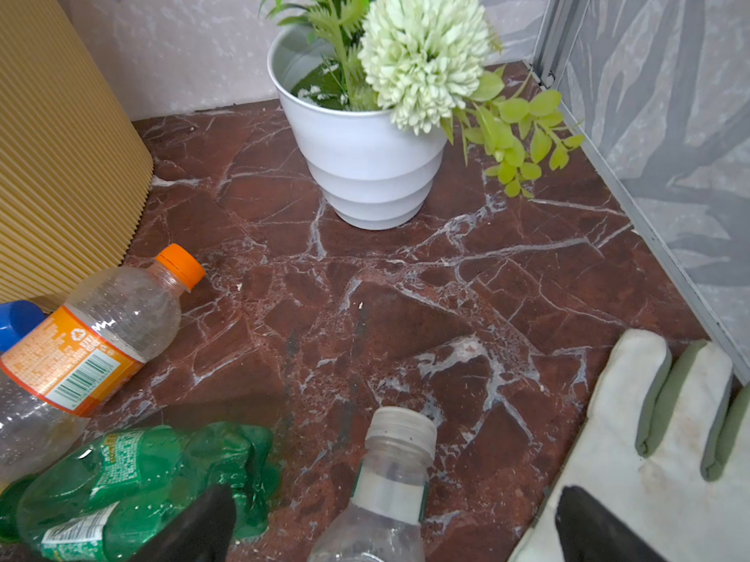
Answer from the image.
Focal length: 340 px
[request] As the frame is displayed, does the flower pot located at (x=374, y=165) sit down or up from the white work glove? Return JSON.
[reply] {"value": "up"}
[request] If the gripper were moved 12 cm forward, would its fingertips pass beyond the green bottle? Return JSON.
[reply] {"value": true}
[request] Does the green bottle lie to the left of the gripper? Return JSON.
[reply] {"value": true}
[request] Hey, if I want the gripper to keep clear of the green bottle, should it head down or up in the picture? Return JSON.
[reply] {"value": "up"}
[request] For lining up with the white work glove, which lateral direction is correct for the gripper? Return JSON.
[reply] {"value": "right"}
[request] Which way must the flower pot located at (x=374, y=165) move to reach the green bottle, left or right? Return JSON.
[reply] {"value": "left"}
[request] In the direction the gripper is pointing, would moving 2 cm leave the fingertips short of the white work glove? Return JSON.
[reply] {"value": true}
